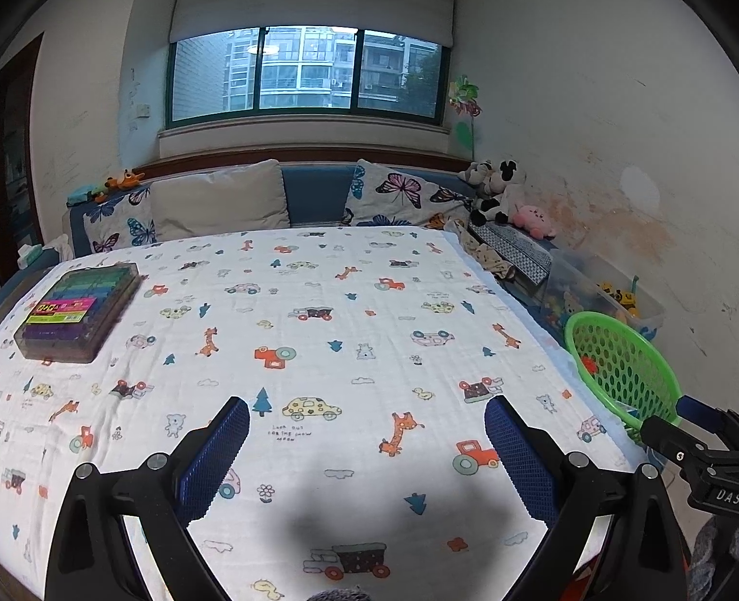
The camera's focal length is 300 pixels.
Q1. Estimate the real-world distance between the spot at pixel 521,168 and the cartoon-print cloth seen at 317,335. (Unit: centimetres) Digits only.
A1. 139.4

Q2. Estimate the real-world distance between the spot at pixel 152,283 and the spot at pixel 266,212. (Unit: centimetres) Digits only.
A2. 79.8

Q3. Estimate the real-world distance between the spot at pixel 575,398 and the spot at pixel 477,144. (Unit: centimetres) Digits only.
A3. 176.6

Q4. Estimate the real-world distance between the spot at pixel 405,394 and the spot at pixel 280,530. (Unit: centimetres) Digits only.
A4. 16.8

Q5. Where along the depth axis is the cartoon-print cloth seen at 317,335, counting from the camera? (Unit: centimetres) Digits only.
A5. 33.5

